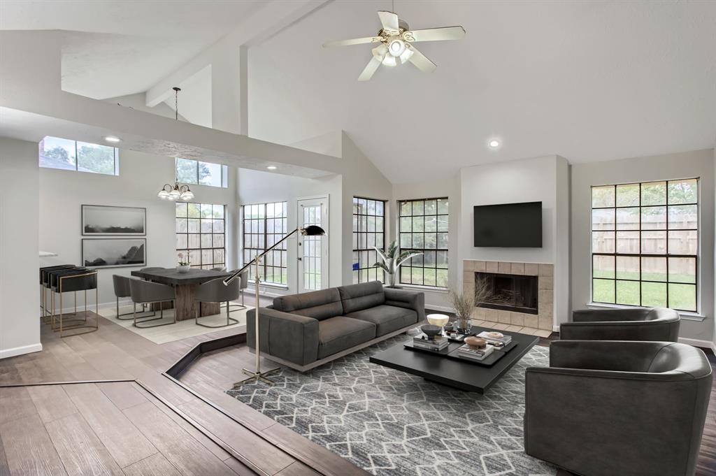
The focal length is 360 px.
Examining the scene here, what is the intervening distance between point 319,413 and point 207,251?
652 cm

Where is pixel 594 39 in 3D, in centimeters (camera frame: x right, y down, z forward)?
(243, -204, 367)

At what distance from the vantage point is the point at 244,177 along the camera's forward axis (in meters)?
8.53

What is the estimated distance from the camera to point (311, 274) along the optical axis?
700cm

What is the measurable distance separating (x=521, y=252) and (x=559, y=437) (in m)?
3.92

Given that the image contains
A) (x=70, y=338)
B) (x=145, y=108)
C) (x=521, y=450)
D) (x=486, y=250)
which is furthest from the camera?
(x=145, y=108)

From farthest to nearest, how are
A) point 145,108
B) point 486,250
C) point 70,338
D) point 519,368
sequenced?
point 145,108, point 486,250, point 70,338, point 519,368

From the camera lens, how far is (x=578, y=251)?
5.46 m

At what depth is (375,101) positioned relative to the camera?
18.2 ft

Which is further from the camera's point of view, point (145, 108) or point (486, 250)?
point (145, 108)

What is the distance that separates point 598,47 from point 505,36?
0.94 m

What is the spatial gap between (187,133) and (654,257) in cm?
635

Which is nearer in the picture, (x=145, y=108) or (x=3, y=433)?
(x=3, y=433)

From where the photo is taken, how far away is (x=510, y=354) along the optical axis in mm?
3393

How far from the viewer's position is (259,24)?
448cm

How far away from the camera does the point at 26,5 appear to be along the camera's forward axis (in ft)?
9.01

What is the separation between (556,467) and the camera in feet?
7.32

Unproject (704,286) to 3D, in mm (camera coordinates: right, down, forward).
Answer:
(4441, 627, 4582)

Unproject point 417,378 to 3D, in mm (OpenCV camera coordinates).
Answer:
(603, 1418, 3607)

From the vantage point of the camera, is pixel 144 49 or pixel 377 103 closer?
pixel 144 49

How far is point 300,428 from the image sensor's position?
2682 mm

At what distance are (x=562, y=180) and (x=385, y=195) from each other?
10.3 ft

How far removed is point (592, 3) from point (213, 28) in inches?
169
